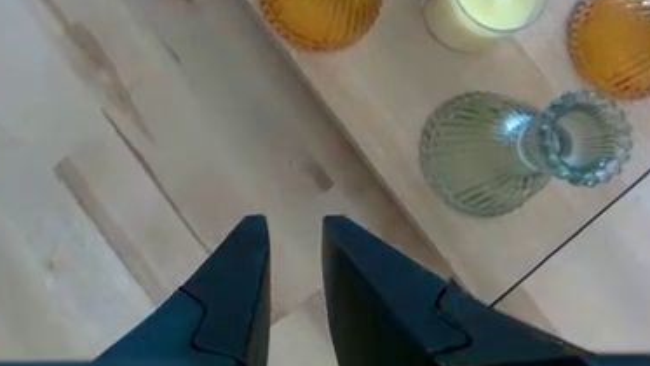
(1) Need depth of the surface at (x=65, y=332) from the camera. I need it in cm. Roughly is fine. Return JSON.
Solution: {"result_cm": 32}
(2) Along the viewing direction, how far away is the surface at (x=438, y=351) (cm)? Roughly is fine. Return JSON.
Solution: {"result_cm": 6}
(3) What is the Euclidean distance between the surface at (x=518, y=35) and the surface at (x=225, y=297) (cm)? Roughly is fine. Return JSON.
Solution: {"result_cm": 30}
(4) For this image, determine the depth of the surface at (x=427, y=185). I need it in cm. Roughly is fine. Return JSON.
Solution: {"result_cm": 32}
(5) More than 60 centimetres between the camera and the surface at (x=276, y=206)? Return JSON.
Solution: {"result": false}
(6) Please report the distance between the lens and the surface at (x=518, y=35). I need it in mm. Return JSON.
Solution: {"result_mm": 332}
